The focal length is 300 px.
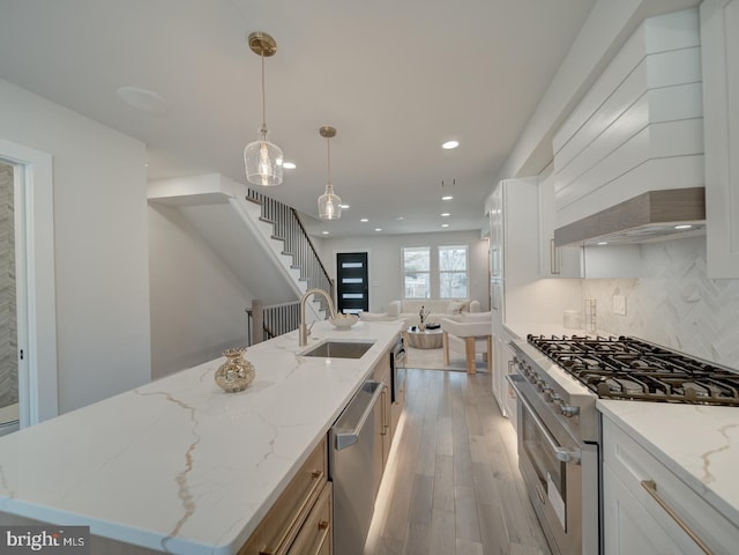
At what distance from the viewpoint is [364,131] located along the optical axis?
2.48 m

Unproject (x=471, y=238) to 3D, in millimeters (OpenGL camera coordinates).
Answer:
(2820, 1067, -8250)

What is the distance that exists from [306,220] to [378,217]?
2.15 metres

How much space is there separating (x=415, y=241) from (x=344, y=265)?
228 cm

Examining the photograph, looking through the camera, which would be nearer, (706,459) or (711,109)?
(706,459)

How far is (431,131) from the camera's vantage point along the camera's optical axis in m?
2.50

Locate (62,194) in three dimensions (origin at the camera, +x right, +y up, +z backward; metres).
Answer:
(-2.16, 0.58, -2.11)

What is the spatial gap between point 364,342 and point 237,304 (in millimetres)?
4336

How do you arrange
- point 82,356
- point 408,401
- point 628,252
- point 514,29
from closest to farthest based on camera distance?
1. point 514,29
2. point 628,252
3. point 82,356
4. point 408,401

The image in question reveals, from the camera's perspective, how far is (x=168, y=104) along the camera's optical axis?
210 centimetres

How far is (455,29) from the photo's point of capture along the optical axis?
4.75ft

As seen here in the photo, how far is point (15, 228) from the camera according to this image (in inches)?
75.7

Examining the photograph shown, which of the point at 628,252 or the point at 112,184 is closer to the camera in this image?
the point at 628,252

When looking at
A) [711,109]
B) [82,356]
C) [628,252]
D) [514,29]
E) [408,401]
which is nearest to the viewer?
[711,109]

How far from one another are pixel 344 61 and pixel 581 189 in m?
1.44

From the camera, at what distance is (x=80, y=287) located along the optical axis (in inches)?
85.9

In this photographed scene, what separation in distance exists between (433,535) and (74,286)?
112 inches

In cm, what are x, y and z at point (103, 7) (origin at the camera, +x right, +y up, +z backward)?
(-119, 120, -133)

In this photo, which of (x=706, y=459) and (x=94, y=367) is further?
(x=94, y=367)

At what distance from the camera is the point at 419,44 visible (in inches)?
60.7

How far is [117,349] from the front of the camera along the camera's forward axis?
7.89 feet

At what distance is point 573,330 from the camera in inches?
92.7

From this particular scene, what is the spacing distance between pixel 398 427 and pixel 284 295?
3876mm
